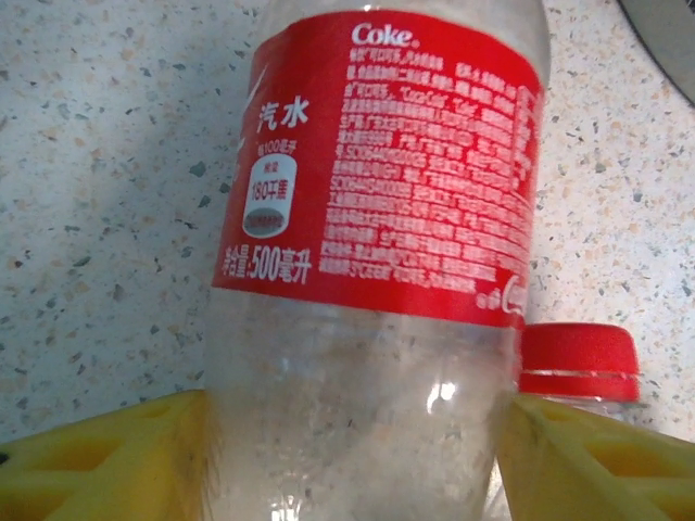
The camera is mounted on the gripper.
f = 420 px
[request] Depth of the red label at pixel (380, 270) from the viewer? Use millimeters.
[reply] Around 69 millimeters.
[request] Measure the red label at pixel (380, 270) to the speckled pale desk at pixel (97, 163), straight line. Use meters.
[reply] Estimated: 0.086 meters.
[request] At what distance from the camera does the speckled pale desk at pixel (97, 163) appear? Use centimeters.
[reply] I'd say 11.0 centimeters.
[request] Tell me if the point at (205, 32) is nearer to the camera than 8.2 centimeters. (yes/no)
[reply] no
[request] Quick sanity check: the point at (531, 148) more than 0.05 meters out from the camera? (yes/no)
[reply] yes
